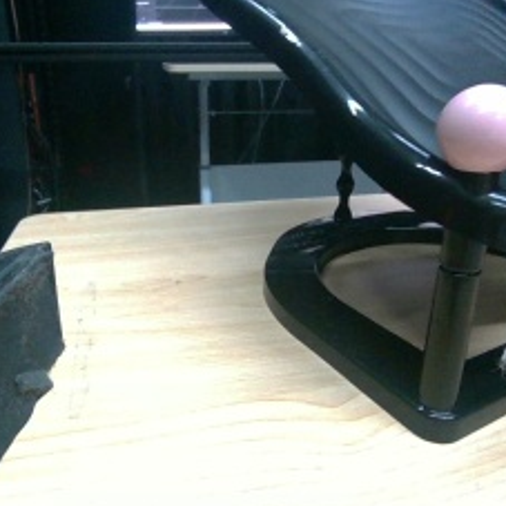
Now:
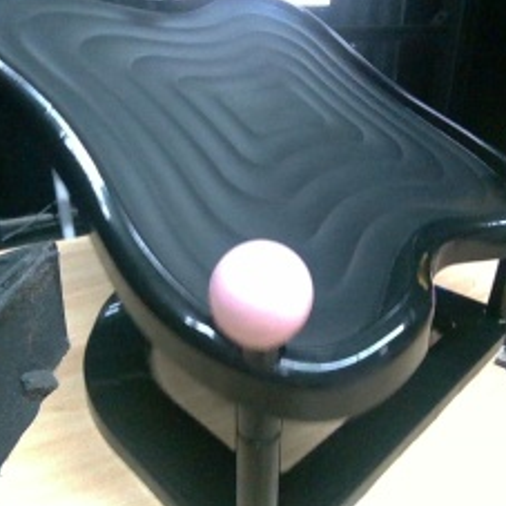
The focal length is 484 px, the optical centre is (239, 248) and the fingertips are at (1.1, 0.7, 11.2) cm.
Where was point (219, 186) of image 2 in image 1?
[420, 99]
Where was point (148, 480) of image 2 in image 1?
[328, 355]
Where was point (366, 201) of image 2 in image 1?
out of view
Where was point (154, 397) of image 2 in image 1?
[332, 302]
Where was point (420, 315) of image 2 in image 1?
out of view
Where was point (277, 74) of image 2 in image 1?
[464, 32]
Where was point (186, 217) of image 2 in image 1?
[397, 113]
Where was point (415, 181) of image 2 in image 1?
out of view
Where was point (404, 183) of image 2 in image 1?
out of view
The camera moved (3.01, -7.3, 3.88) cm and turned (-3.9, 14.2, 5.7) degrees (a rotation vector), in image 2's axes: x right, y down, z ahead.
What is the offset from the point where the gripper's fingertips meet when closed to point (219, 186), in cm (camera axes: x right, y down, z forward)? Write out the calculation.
Match in image 1: (420, 99)
Lens distortion: small
With the camera's turn undone = (420, 99) rotated by (3.9, -14.2, -5.7) degrees = (279, 60)
Disparity in y = 60 - 186 = -126 px
Pixels from centre = 60 - 248 = -188 px
Depth = (focal length × move down - pixels from centre × move ahead) / disparity = (484 × (-7.3) - (-188) × 3.88) / (-126) = (-3533.2 - (-729.44)) / (-126) = -2803.76 / (-126) = 22.3 cm
Right of the camera = (x - centre x) × depth / focal length = (219 - 239) × 22.3 / 484 = -0.9 cm
Down from the camera = (y - centre y) × depth / focal length = (186 - 248) × 22.3 / 484 = -2.9 cm
From the fingertips = (right, down, depth) - fingertips = (-0.9, -2.9, 22.3) - (1.1, 0.7, 11.2) = (-2.0, -3.6, 11.1) cm
If I closed now, would that point be between the fingertips? no
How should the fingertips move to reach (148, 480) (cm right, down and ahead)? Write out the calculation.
Match in image 1: (328, 355)
Lens distortion: small
With the camera's turn undone = (328, 355) rotated by (3.9, -14.2, -5.7) degrees = (215, 316)
Disparity in y = 316 - 480 = -164 px
Pixels from centre = 316 - 248 = 68 px
Depth = (focal length × move down - pixels from centre × move ahead) / disparity = (484 × (-7.3) - 68 × 3.88) / (-164) = (-3533.2 - 263.84) / (-164) = -3797.04 / (-164) = 23.2 cm
Right of the camera = (x - centre x) × depth / focal length = (148 - 239) × 23.2 / 484 = -4.4 cm
Down from the camera = (y - centre y) × depth / focal length = (480 - 248) × 23.2 / 484 = 11.1 cm
From the fingertips = (right, down, depth) - fingertips = (-4.4, 11.1, 23.2) - (1.1, 0.7, 11.2) = (-5.5, 10.4, 12.0) cm
If I closed now, would that point be between the fingertips? no
